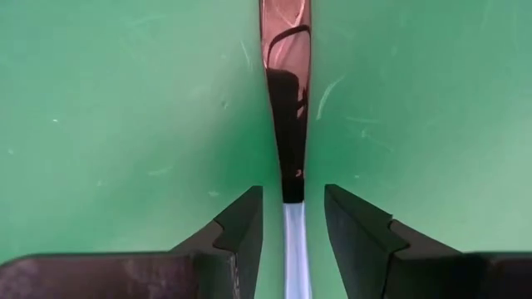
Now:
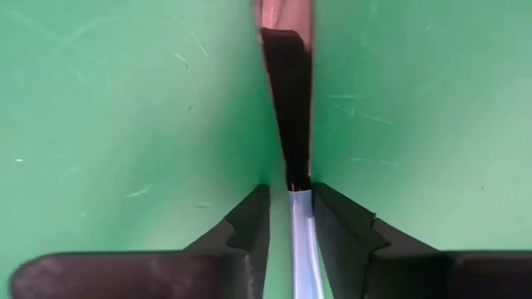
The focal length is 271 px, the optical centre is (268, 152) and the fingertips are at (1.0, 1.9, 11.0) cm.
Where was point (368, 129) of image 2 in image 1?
[373, 149]
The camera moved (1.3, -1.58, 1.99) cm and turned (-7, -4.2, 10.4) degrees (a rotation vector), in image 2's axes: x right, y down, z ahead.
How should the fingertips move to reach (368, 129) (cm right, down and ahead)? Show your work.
In image 1: (373, 149)
Lens distortion: small
Corrected for the turn = (373, 149) rotated by (7, 4.2, -10.4) degrees = (393, 93)
Shift in y = 93 - 129 = -36 px
Pixels from centre = 93 - 152 = -59 px
Depth = (focal length * move down - pixels from centre * move ahead) / shift = (271 * (-1.58) - (-59) * 1.99) / (-36) = (-428.18 - (-117.41)) / (-36) = -310.77 / (-36) = 8.6 cm
Right of the camera = (x - centre x) * depth / focal length = (368 - 268) * 8.6 / 271 = 3.2 cm
Down from the camera = (y - centre y) * depth / focal length = (129 - 152) * 8.6 / 271 = -0.7 cm
Offset = (right, down, depth) - fingertips = (3.2, -0.7, 8.6) - (1.0, 1.9, 11.0) = (2.2, -2.6, -2.4) cm
Between the fingers? no
